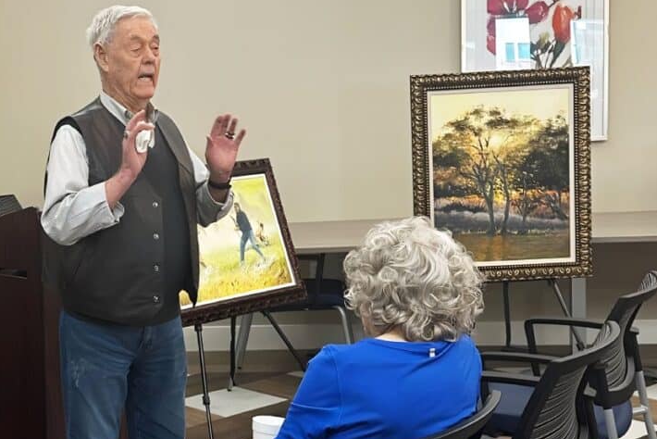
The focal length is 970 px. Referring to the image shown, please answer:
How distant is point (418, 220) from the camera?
80.3 inches

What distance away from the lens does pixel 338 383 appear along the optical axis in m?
1.73

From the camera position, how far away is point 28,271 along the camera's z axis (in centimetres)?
307

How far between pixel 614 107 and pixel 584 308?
4.40 ft

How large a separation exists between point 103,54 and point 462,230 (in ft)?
7.05

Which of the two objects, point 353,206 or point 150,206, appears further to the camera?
point 353,206

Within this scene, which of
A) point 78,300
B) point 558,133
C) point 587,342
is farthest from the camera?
point 587,342

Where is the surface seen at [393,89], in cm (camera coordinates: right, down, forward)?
(37, -74, 553)

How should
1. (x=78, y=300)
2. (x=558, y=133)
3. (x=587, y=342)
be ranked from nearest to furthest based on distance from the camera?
(x=78, y=300)
(x=558, y=133)
(x=587, y=342)

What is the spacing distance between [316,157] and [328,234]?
0.79 meters

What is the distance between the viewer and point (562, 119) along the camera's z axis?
4.17 metres

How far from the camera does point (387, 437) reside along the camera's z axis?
1749 millimetres

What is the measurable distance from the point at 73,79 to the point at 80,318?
3.42 metres

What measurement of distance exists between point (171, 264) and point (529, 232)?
2.12 metres

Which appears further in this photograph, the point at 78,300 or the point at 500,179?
the point at 500,179

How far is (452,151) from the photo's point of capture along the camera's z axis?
4.21 metres

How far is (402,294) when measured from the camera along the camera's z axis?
1.86 meters

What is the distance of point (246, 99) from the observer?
5.59 meters

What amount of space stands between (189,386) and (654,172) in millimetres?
2839

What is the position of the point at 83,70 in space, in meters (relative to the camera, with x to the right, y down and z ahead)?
(-1.42, -0.86, 5.60)

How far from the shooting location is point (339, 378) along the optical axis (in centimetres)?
173

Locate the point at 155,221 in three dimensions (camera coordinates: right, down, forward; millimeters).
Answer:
(-445, 6, 2495)
